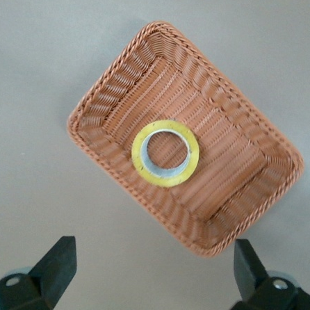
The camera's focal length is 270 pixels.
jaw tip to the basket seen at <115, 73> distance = 33.5 cm
